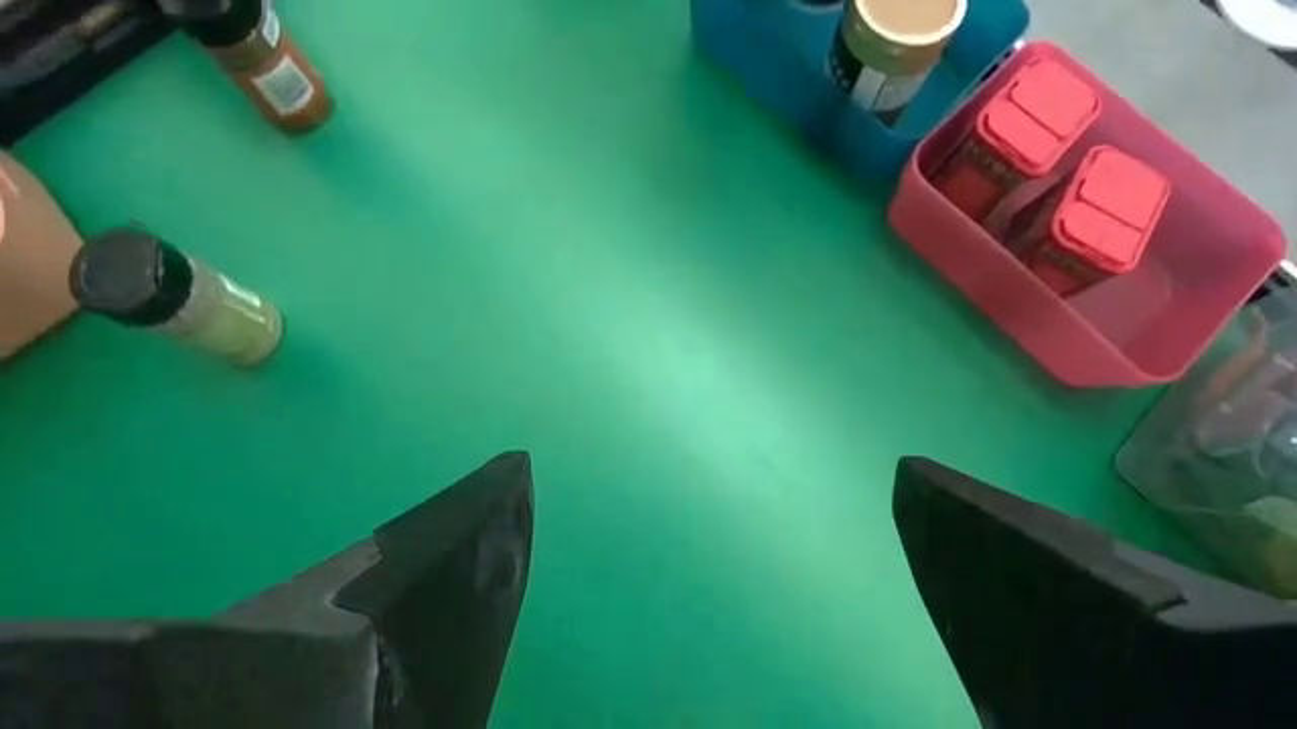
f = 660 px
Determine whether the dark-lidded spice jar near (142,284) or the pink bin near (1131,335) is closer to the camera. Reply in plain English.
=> It looks like the dark-lidded spice jar is nearer.
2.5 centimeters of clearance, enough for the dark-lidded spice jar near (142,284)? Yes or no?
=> no
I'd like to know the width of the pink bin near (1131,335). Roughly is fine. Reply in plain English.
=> 19 centimeters
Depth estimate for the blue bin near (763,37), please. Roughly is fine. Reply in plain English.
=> It's 41 centimeters away.
